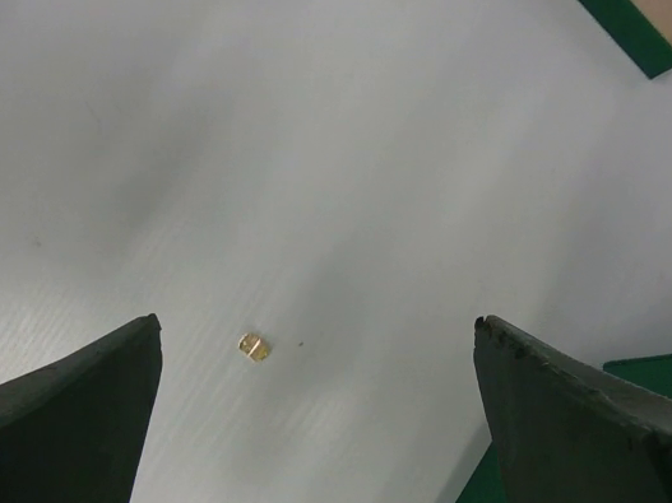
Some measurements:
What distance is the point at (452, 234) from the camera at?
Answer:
0.290m
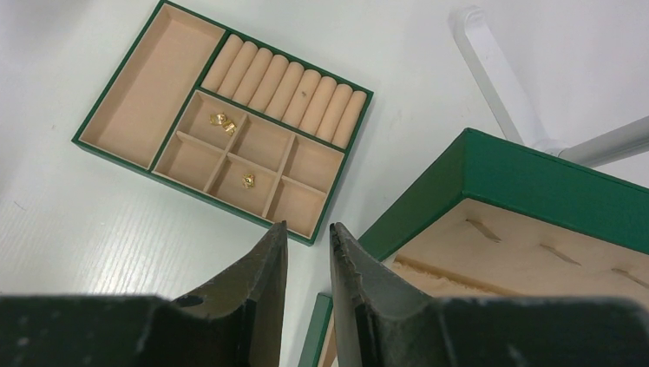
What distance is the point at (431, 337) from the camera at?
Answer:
0.035m
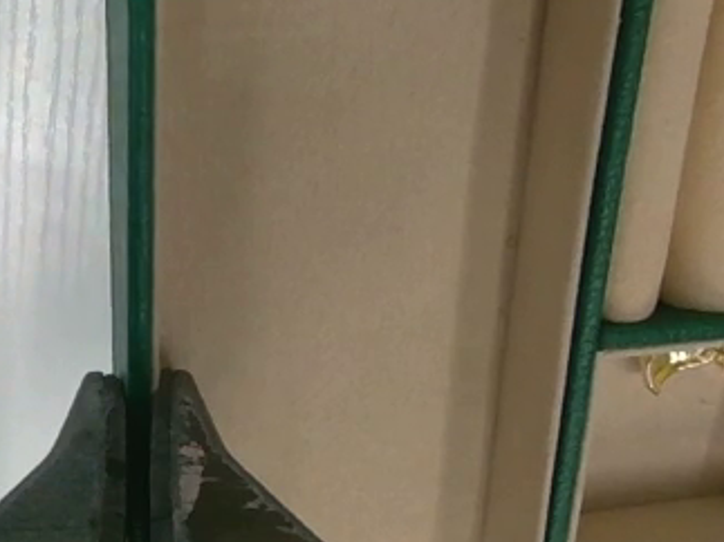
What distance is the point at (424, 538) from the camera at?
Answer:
0.172m
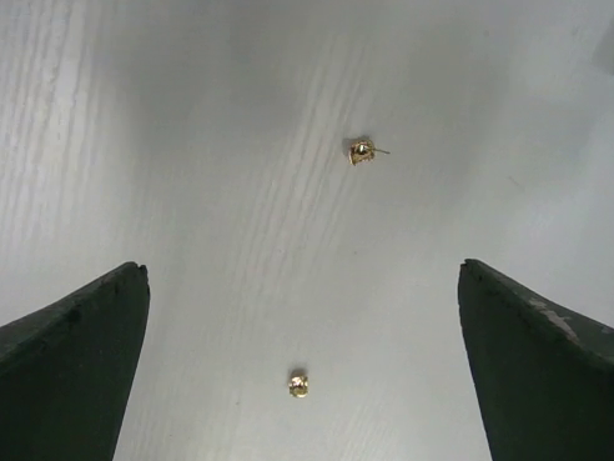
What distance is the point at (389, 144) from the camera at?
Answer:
0.233m
